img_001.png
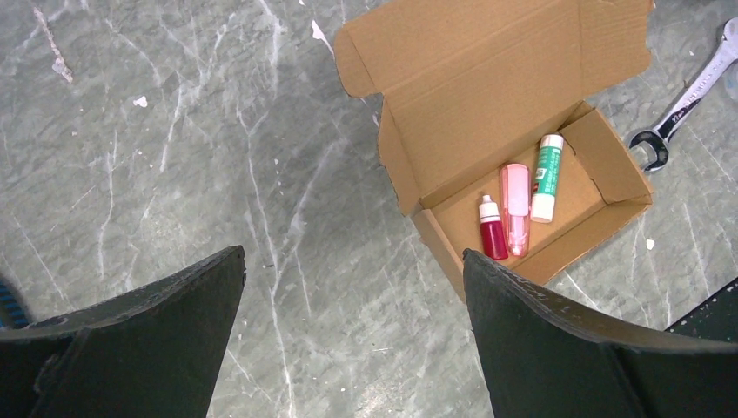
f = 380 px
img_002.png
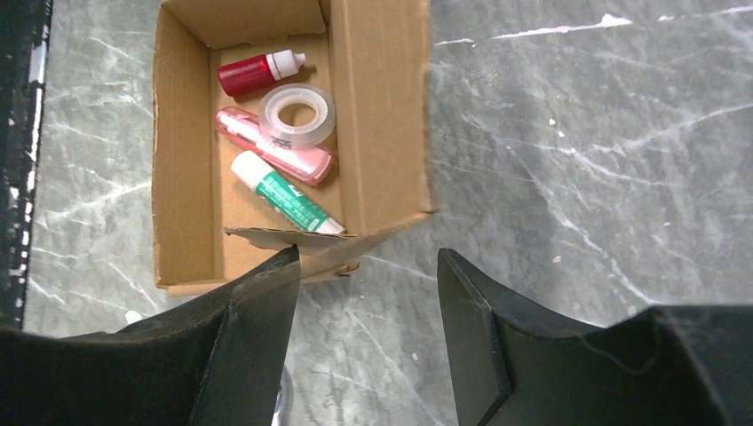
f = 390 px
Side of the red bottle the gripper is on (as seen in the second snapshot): right
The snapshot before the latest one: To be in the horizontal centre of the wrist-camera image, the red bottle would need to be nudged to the left.
